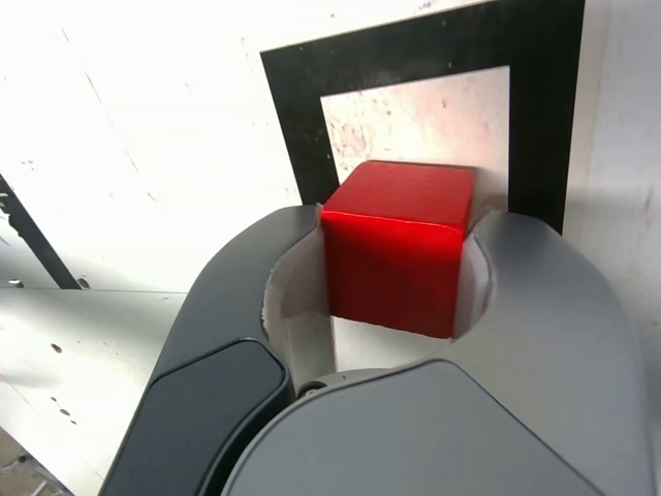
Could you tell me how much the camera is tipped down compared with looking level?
51 deg.
